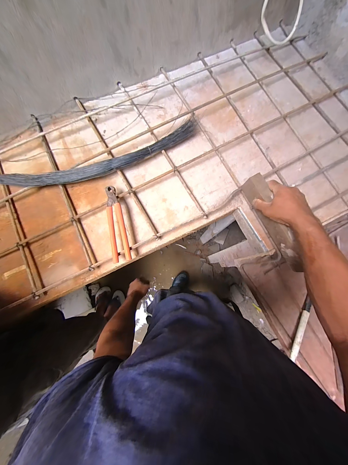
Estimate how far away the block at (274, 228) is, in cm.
46.0
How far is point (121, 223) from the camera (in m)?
0.476
